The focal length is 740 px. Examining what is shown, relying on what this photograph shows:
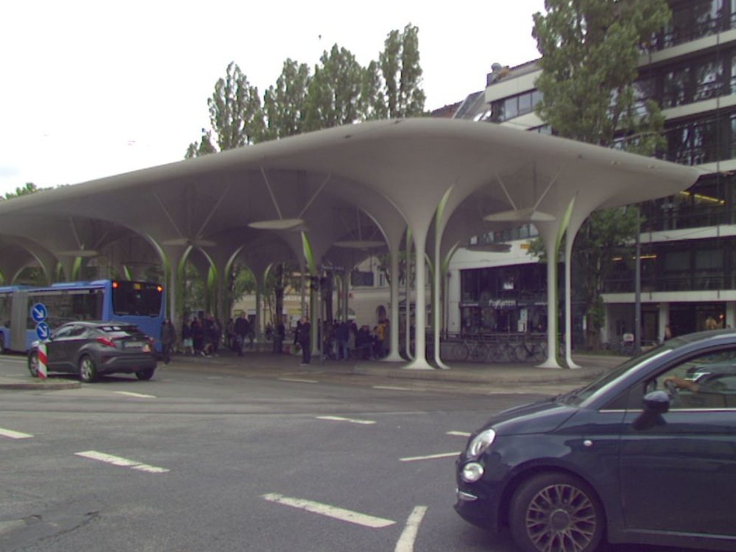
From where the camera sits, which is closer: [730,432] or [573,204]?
[730,432]

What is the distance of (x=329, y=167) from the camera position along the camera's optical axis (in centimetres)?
2222

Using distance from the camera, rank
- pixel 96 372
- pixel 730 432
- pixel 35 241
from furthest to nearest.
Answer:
1. pixel 35 241
2. pixel 96 372
3. pixel 730 432

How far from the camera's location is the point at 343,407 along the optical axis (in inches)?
589

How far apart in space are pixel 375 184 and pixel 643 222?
23.0 metres

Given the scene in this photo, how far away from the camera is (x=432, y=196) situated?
22.9 meters

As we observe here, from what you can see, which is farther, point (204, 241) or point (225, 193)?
point (204, 241)

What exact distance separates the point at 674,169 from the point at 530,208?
4.71m

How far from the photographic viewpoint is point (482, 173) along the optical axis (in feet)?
73.4

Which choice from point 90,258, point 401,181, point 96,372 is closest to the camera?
point 96,372

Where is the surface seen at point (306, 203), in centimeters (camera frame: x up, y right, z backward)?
(300, -266, -3187)

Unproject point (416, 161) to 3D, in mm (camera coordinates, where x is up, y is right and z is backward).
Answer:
(3193, 1383, -21366)

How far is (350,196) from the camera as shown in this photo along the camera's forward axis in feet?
92.8

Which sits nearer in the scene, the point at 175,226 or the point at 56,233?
the point at 175,226

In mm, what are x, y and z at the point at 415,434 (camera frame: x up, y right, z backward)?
(-2337, 718, -11158)

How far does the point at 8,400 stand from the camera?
15.4 meters

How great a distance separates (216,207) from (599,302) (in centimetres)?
2355

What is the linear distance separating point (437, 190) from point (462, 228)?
48.0ft

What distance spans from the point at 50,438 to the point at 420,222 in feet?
49.1

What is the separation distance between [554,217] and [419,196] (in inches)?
217

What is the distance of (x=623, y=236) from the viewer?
134 ft

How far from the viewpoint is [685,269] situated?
161ft

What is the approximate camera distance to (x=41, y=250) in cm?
4113
